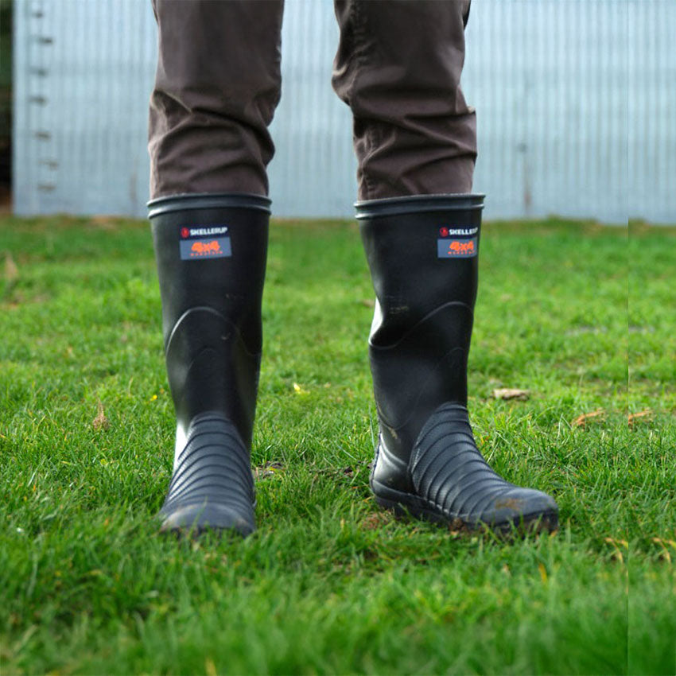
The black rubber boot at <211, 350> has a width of 0.11 m.
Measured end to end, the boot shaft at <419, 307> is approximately 0.31 m.
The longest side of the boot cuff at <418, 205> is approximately 0.15 m.
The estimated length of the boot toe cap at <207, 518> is 0.10 m.
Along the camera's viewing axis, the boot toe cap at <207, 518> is 1.38 m out.
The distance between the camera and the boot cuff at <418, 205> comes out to 1.54 m.
